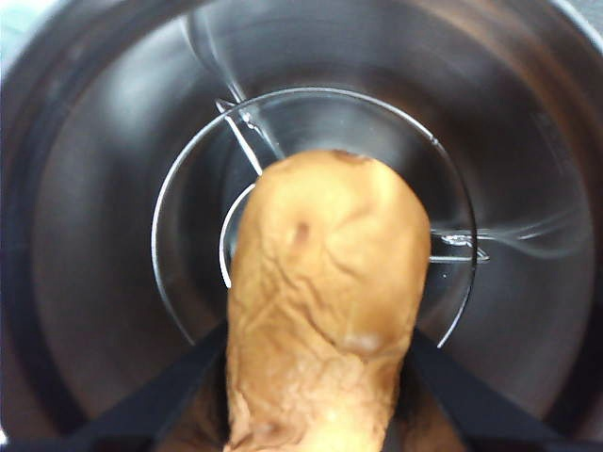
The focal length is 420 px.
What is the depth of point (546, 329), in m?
0.103
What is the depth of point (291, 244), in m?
0.068
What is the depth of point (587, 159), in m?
0.090
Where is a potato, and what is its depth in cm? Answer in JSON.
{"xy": [332, 258], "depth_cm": 6.8}
